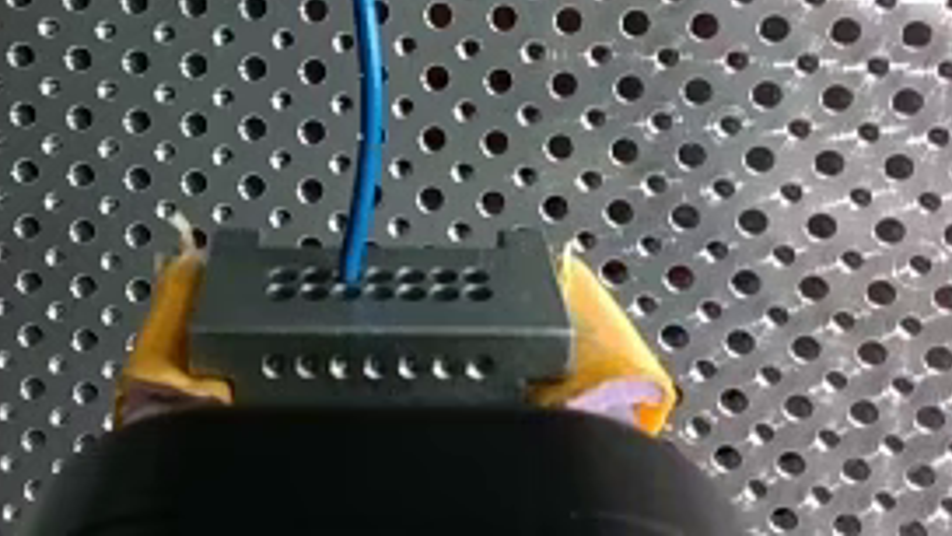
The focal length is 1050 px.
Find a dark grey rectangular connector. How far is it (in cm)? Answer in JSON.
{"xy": [446, 334], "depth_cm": 11.0}
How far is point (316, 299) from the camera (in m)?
0.12
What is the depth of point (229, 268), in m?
0.12
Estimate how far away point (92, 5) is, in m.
0.35
